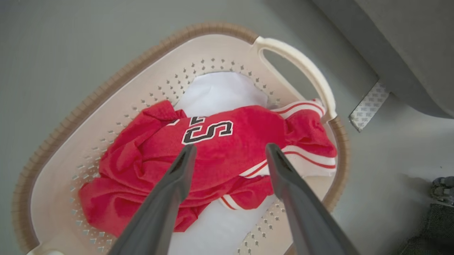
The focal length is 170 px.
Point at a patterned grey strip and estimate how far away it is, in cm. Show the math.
Position in the image: (366, 109)
Endpoints: (361, 100), (376, 112)
Span in pixels = √((376 - 361)² + (112 - 100)²) = 19 px
Real span ≈ 4.2 cm
Depth = focal length × real span / span in pixels = 170 × 4.2 / 19 = 37.6 cm
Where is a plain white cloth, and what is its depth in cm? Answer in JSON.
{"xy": [220, 92], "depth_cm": 26.6}
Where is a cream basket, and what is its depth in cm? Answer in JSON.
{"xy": [294, 60], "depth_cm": 16.5}
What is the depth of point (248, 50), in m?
0.19
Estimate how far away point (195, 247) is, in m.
0.23
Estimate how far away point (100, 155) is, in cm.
21.0
